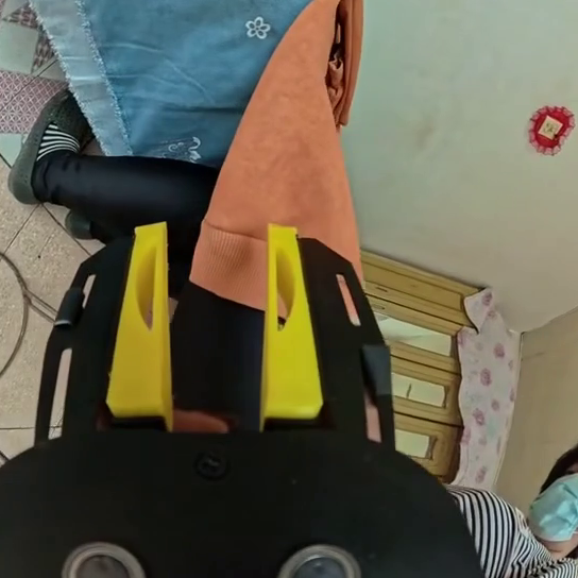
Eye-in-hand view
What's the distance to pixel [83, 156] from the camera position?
45.5 centimeters
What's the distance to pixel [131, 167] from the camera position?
42.4 centimeters
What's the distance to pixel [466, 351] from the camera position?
227.6 centimeters
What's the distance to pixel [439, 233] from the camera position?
214.4 centimeters
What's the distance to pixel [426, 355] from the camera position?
230.1 centimeters
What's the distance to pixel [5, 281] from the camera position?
56.9 centimeters
